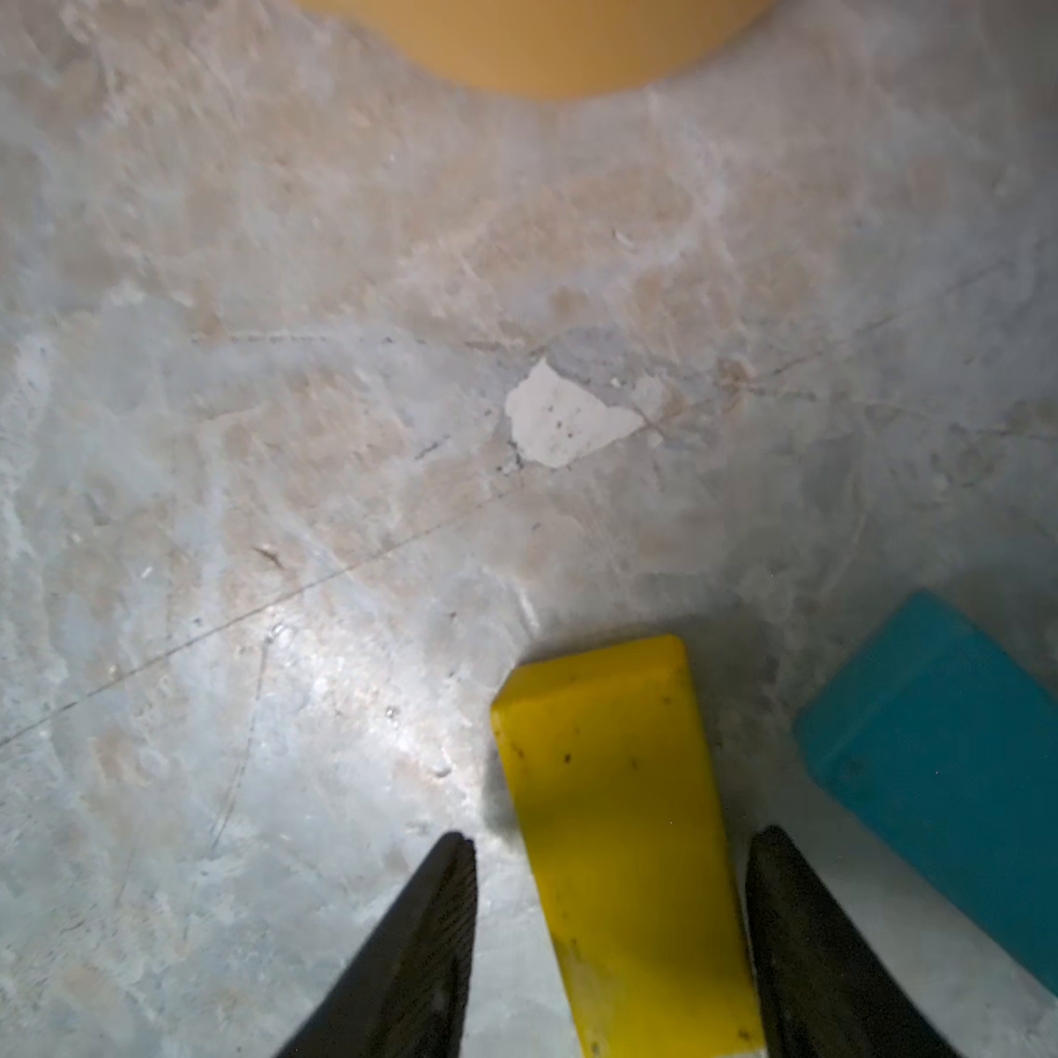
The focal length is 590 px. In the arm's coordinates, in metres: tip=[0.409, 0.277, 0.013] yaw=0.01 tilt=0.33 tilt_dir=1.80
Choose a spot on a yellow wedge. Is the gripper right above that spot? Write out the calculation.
Yellow wedge: pixel (616, 777)
Spot straight below the gripper: (596, 863)
Gap right in the image ≈ 0.004 m
Gap up in the image ≈ 0.018 m
Image right, in the arm's axes = (cos(yaw), sin(yaw)) = (cos(0.01), sin(0.01)) = (1.000, 0.010)
Image up, in the arm's axes = (-sin(yaw), cos(yaw)) = (-0.010, 1.000)
Move = gap right * image right + gap up * image up = 0.004 * (1.000, 0.010) + 0.018 * (-0.010, 1.000) = (0.004, 0.018) m
Goal = tip + move = (0.409, 0.277) + (0.004, 0.018) = (0.413, 0.295) m
Distance to move = sqrt(0.004^2 + 0.018^2) = 0.018 m
Lined up (within 0.02 m)? 0.018 < 0.02, so yes
